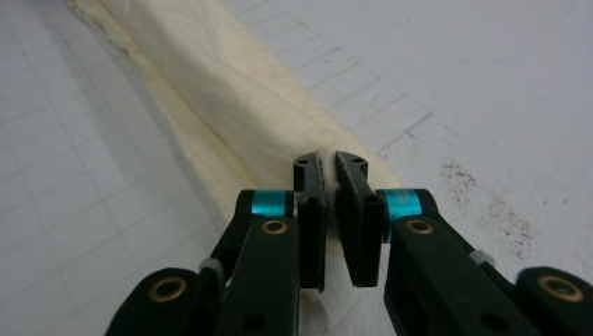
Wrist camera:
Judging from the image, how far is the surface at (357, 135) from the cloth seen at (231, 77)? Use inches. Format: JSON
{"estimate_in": 2.9}
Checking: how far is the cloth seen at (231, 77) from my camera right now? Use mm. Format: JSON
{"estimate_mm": 127}
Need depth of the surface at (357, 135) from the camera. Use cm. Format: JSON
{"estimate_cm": 16.4}
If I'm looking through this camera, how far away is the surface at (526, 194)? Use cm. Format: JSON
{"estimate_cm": 14.7}
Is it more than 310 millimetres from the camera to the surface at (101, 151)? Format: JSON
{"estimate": false}
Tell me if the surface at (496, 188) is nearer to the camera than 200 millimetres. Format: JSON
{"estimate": true}
